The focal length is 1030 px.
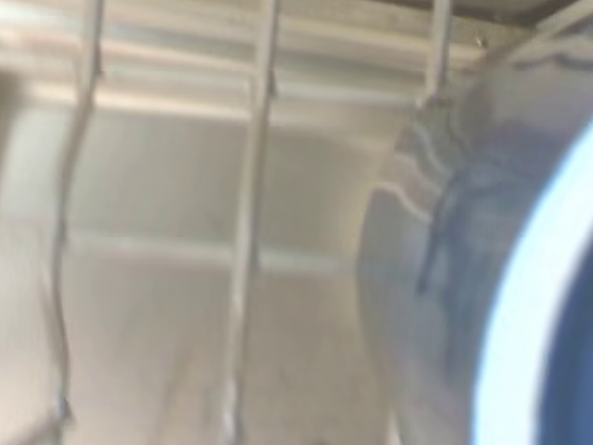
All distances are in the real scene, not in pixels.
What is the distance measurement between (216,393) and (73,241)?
98 millimetres

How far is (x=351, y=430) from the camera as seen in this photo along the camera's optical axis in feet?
1.673

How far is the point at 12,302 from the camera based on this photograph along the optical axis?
0.456m

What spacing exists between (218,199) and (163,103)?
52 millimetres

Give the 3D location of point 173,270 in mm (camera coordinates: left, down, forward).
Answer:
(57, 23, 482)

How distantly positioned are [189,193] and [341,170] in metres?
0.074

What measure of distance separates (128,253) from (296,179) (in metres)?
0.087

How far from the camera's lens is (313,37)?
47.9 cm

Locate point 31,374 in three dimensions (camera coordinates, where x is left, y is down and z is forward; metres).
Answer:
(0.117, 0.067, 0.462)

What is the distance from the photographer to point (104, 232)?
1.540 ft

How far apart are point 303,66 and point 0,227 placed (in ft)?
0.502

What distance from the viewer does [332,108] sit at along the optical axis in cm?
49.2

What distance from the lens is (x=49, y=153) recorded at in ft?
1.509

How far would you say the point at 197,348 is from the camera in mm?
486

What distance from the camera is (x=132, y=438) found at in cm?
48.0

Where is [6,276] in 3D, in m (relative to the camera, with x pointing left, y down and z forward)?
(0.127, 0.023, 0.453)

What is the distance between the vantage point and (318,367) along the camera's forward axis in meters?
0.506

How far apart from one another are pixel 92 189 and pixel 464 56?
7.96 inches
